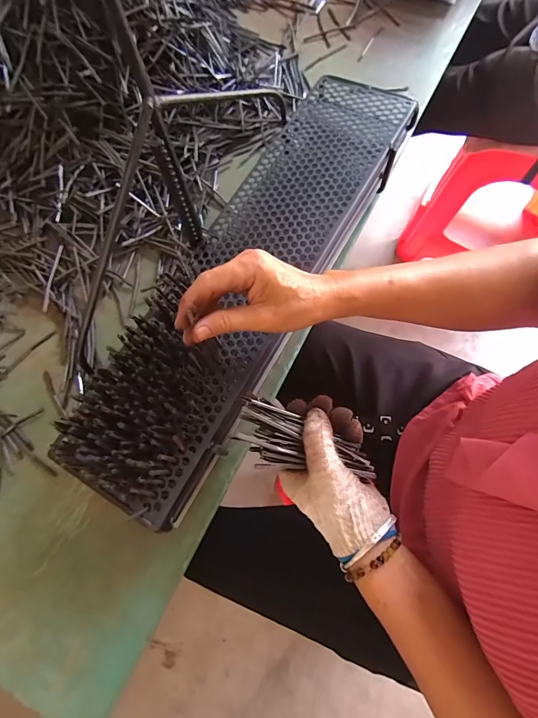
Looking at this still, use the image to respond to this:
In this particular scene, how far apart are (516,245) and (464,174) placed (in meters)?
0.69

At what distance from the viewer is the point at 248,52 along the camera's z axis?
2.064 ft

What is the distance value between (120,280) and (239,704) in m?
1.00

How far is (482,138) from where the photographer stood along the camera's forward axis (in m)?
0.77

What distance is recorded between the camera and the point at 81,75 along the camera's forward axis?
1.694ft

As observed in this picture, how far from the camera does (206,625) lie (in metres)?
0.86

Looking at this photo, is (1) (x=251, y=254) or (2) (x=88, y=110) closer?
(1) (x=251, y=254)

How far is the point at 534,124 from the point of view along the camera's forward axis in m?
0.68

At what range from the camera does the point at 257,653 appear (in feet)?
2.76

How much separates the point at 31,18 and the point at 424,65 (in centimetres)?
63.5

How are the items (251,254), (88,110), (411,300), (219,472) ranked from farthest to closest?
(88,110), (219,472), (411,300), (251,254)

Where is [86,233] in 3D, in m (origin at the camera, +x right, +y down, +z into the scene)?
(-0.268, -0.185, 0.518)

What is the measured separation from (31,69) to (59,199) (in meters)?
0.18

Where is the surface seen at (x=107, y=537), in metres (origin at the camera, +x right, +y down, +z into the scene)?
(-0.182, 0.201, 0.397)

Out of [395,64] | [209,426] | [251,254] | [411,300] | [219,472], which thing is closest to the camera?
[251,254]

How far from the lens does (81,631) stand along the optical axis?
0.37 metres

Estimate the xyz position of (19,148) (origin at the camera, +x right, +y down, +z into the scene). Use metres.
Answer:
(-0.372, -0.314, 0.524)

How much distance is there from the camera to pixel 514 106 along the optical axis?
0.67m

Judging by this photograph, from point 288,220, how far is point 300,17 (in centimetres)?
52.7

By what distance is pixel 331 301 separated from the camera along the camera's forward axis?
0.968 feet

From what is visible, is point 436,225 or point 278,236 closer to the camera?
point 278,236

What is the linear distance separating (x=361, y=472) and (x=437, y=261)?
0.21 m

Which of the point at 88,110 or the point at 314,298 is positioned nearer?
the point at 314,298
